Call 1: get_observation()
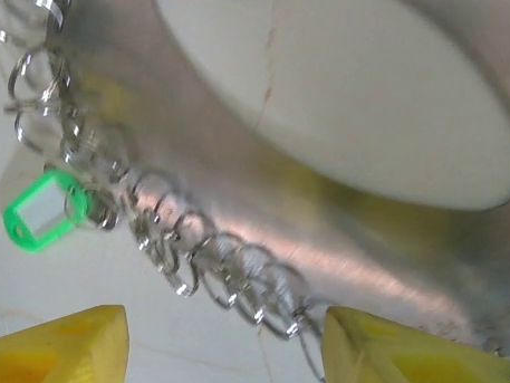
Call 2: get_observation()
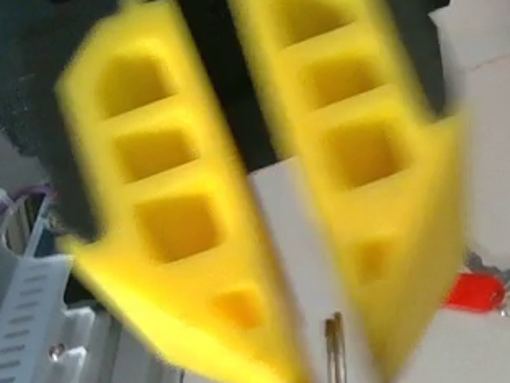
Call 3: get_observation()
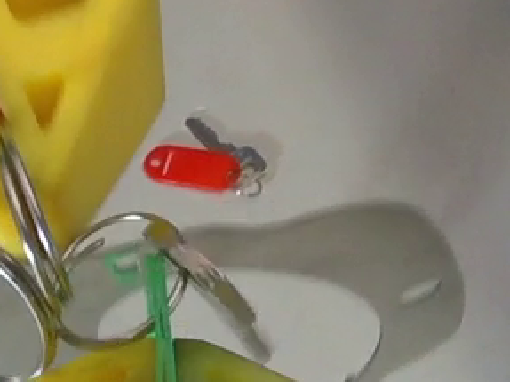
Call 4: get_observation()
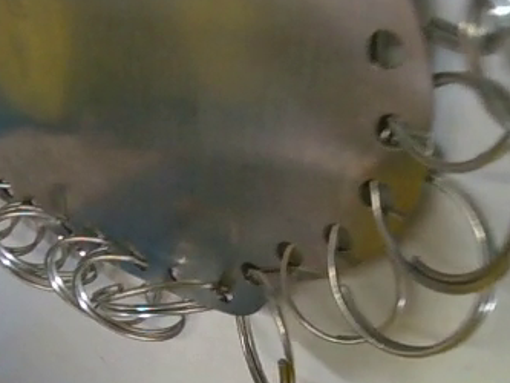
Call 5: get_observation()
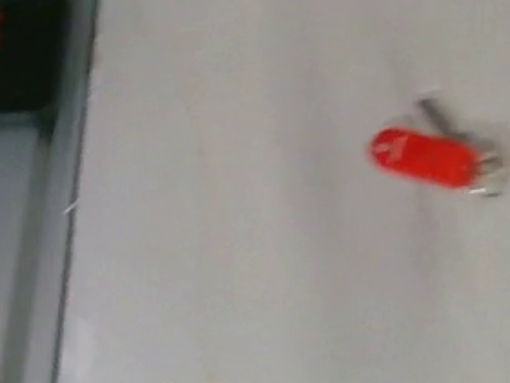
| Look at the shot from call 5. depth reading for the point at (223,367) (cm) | 27.0 |
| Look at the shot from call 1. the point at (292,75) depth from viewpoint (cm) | 12.3 |
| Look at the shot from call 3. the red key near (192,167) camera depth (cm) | 34.4 |
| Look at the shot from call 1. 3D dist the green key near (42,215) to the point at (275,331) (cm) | 9.8 |
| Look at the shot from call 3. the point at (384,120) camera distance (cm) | 37.3 |
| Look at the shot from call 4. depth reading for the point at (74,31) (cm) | 9.8 |
